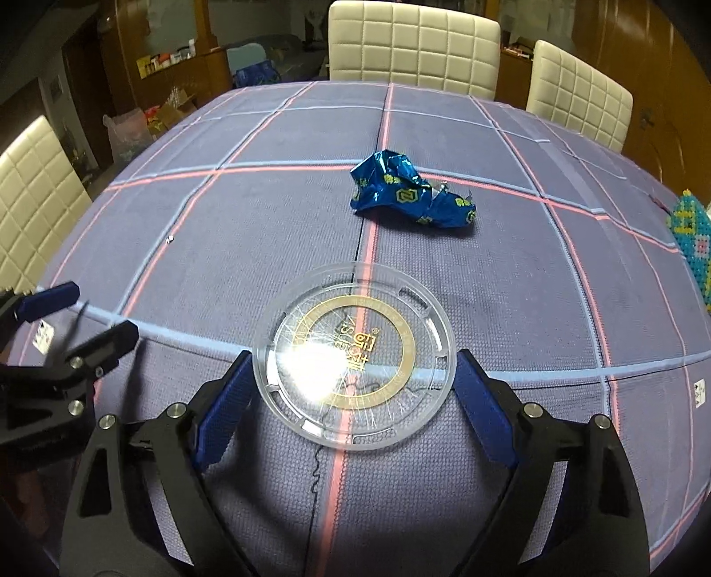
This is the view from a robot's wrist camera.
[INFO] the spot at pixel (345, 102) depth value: 32.8 cm.
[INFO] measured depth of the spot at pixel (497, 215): 18.1 cm.
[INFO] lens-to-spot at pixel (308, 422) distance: 10.1 cm.
